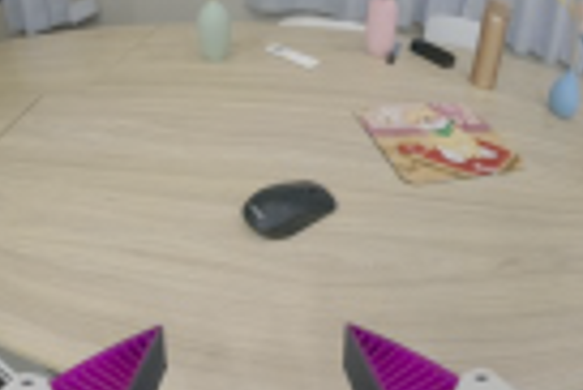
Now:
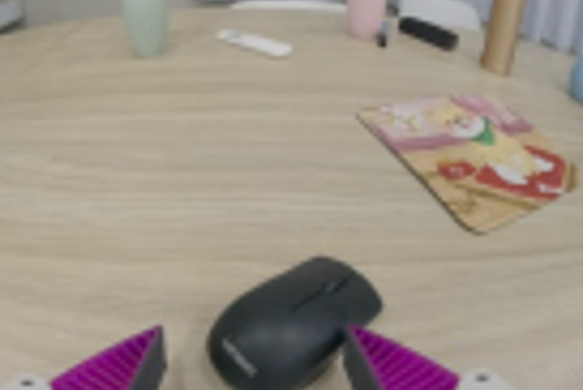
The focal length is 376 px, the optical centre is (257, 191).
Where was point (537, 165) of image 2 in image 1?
[481, 152]
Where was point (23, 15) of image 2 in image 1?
[99, 10]
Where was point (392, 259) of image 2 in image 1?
[350, 189]
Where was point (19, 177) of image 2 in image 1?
[130, 133]
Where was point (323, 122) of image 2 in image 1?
[329, 114]
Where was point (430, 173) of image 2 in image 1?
[390, 148]
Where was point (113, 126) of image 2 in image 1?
[193, 107]
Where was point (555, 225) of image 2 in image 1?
[479, 189]
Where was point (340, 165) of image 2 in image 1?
[333, 139]
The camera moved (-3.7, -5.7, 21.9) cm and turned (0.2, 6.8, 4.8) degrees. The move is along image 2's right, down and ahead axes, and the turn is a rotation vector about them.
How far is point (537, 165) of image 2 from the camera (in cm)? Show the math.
In image 1: (481, 152)
Lens distortion: too large to triangulate
Depth by eye ≈ 34.5 cm
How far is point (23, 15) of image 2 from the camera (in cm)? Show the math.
In image 1: (99, 10)
Lens distortion: too large to triangulate
Depth by eye ≈ 108.7 cm
